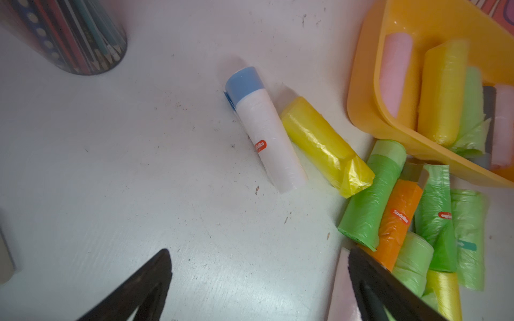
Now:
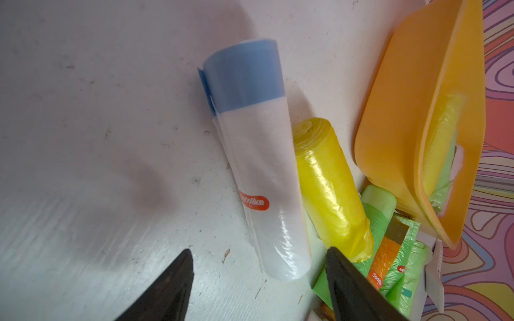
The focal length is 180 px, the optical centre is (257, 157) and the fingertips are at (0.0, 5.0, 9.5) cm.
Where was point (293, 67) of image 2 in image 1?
[278, 75]
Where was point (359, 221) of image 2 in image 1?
[345, 155]
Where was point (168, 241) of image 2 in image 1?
[223, 178]
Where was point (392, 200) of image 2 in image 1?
[397, 146]
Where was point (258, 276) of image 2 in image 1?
[283, 208]
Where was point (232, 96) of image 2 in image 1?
[237, 97]
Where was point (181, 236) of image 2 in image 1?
[229, 175]
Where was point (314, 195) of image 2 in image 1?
[303, 142]
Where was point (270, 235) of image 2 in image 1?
[272, 162]
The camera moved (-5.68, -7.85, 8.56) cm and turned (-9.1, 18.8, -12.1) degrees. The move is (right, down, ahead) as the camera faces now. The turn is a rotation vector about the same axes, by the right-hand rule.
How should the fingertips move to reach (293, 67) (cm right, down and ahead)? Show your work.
In image 1: (278, 75)
Lens distortion: small
Corrected for the turn = (278, 75) rotated by (9.1, -18.8, 12.1) degrees = (240, 38)
Shift in x = 240 - 293 = -53 px
Pixels from centre = 240 - 257 = -17 px
Depth = (focal length * move right - pixels from centre * move ahead) / shift = (180 * (-5.68) - (-17) * 8.56) / (-53) = (-1022.4 - (-145.52)) / (-53) = -876.88 / (-53) = 16.5 cm
Right of the camera: about 3.2 cm
Down from the camera: about -7.8 cm
Offset = (right, down, depth) - fingertips = (3.2, -7.8, 16.5) - (0.0, 5.0, 9.5) = (3.2, -12.8, 7.0) cm
If I closed now, would that point be between the fingertips? no
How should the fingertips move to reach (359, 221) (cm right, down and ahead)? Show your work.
In image 1: (345, 155)
Lens distortion: small
Corrected for the turn = (345, 155) rotated by (9.1, -18.8, 12.1) degrees = (282, 139)
Shift in y = 139 - 221 = -82 px
Pixels from centre = 139 - 157 = -18 px
Depth = (focal length * move down - pixels from centre * move ahead) / shift = (180 * (-7.85) - (-18) * 8.56) / (-82) = (-1413 - (-154.08)) / (-82) = -1258.92 / (-82) = 15.4 cm
Right of the camera: about 8.7 cm
Down from the camera: about 5.1 cm
Offset = (right, down, depth) - fingertips = (8.7, 5.1, 15.4) - (0.0, 5.0, 9.5) = (8.7, 0.1, 5.9) cm
If I closed now, would that point be between the fingertips? no
